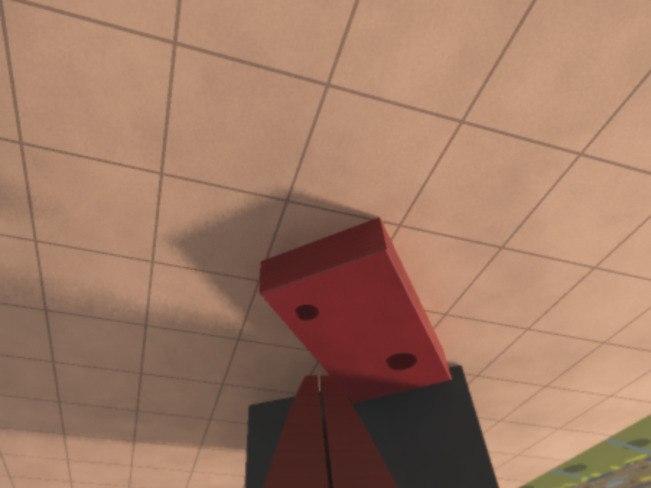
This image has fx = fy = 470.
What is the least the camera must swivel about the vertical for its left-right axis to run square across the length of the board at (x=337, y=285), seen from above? approximately 20°
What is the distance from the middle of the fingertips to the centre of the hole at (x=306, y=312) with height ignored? approximately 0.4cm
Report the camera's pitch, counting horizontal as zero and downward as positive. approximately 46°
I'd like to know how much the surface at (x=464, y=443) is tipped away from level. approximately 90°
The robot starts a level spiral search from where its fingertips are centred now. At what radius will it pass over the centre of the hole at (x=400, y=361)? approximately 5.2cm
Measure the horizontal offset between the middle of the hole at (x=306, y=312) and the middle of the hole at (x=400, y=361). approximately 5.2cm
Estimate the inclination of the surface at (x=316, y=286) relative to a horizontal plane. approximately 0°
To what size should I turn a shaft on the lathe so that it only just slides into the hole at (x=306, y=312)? approximately 0.9cm
